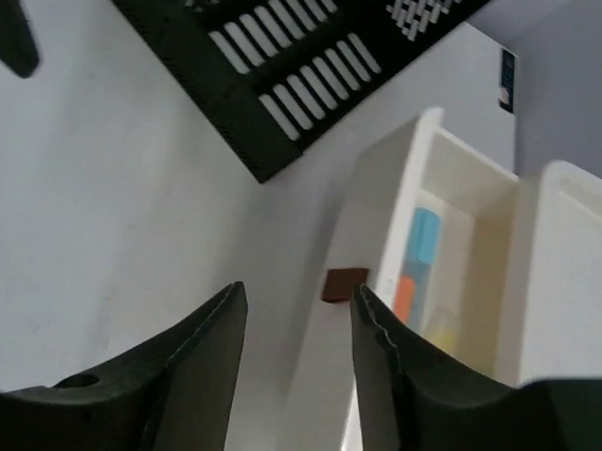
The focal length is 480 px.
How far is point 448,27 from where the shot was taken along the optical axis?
0.54 metres

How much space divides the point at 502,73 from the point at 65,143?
0.64 meters

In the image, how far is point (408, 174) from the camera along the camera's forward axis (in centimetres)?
29.9

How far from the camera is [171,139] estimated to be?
471mm

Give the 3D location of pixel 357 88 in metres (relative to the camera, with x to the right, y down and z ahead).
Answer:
(0.070, -0.170, 0.596)

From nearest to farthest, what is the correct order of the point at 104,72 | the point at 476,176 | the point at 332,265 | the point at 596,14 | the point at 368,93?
the point at 332,265, the point at 476,176, the point at 104,72, the point at 368,93, the point at 596,14

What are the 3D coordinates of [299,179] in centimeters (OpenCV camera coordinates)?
(-0.1, -5.0, 53.0)

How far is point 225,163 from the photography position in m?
0.49

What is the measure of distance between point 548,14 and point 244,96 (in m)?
0.58

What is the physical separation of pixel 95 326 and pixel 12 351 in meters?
0.06

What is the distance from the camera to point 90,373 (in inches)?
3.22

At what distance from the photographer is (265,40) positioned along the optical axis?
55.0 centimetres

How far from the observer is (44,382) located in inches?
14.79

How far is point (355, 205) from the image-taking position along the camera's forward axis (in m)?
0.34

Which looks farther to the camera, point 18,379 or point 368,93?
point 368,93

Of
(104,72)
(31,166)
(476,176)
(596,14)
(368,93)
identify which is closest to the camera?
(476,176)

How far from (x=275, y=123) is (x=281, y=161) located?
0.136 ft

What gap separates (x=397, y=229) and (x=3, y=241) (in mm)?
311

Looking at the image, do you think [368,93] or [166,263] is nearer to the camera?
[166,263]

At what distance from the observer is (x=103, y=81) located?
453 mm

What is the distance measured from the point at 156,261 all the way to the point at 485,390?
1.314ft

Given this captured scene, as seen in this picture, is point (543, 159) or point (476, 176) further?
point (543, 159)

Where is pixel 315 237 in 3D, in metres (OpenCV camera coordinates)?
(0.016, 0.013, 0.522)
